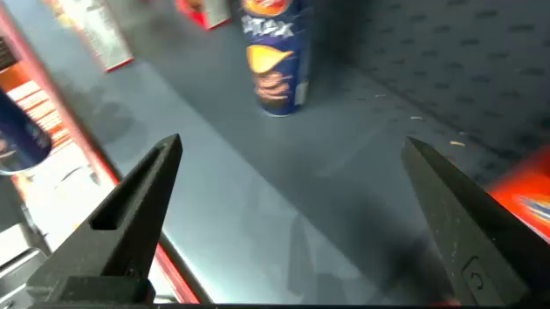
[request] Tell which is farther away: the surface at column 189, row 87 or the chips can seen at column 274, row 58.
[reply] the surface at column 189, row 87
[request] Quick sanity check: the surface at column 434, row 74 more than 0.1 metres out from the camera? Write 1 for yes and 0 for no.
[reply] 1
